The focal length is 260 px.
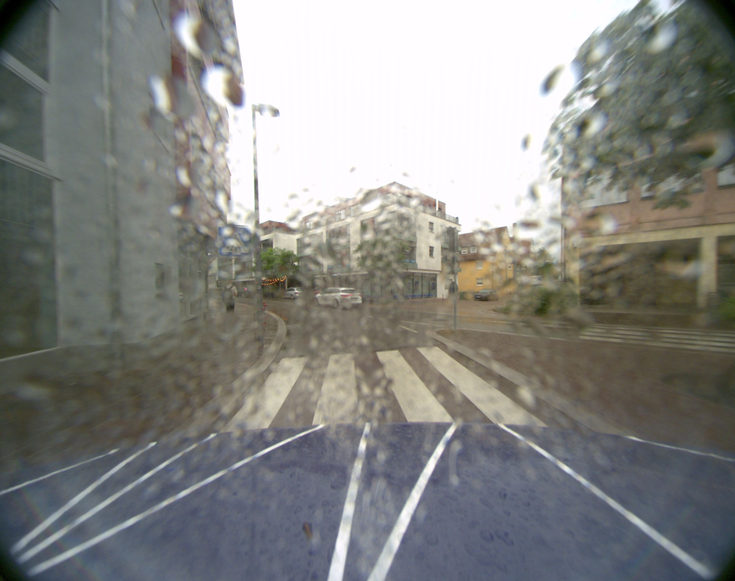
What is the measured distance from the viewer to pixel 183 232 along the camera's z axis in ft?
25.9

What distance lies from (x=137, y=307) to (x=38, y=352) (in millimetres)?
1566

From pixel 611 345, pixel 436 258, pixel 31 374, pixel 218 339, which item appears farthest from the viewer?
pixel 436 258

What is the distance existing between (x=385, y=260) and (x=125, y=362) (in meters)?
19.3

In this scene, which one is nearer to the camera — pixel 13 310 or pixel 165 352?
pixel 13 310

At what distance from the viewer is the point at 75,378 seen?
14.8ft

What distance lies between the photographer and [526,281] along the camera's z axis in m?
18.6

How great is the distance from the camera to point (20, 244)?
4305mm

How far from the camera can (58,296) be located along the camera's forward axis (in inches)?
176

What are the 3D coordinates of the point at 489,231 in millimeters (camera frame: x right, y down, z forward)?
(20948, -10785, 45015)

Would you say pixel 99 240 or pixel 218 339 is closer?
pixel 99 240

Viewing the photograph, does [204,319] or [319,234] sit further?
[319,234]

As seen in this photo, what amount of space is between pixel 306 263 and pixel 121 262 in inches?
1498

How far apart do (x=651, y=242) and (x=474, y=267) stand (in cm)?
3309

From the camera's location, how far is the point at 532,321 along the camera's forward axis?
37.1 feet

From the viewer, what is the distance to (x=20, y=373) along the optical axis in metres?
3.86

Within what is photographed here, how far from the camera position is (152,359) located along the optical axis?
5.38 meters

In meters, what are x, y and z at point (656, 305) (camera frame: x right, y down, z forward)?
(16.41, 0.68, 14.73)

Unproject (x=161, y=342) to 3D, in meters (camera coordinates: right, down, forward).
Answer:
(-4.75, 1.12, 5.90)

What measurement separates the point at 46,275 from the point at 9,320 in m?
0.99

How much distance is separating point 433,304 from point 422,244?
8.28m

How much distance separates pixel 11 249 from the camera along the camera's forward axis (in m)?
4.23

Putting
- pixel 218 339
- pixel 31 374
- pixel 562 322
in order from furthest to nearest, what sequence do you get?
pixel 562 322
pixel 218 339
pixel 31 374
